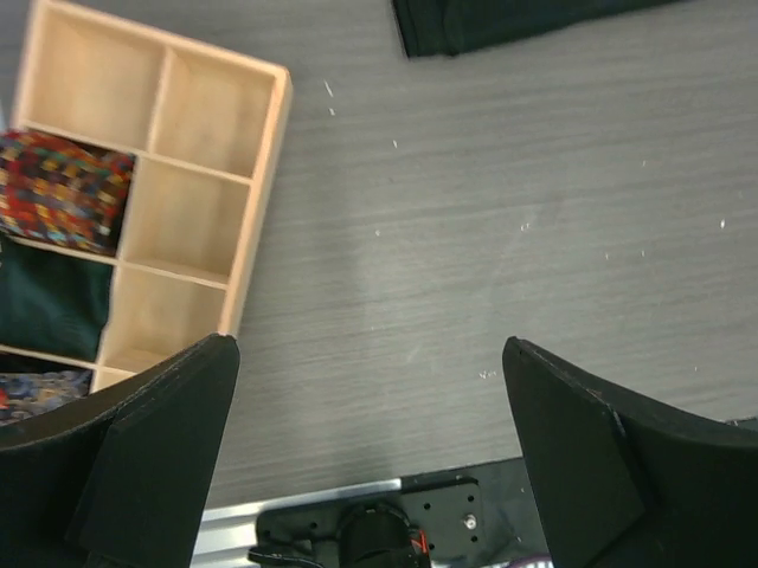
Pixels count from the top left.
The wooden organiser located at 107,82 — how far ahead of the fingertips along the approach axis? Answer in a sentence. Measured along the approach axis, the fingertips are short of the wooden organiser located at 107,82 by 25.5cm.
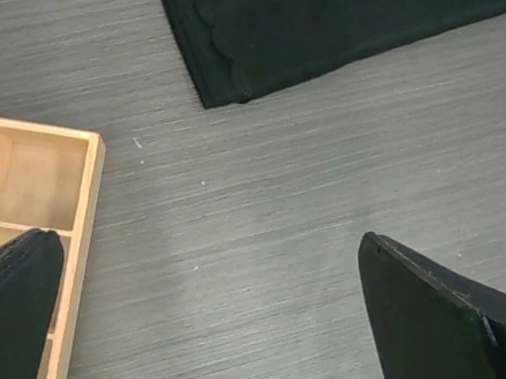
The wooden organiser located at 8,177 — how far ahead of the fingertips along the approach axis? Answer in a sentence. Measured along the approach axis, the fingertips are short of the wooden organiser located at 8,177 by 20.3cm.
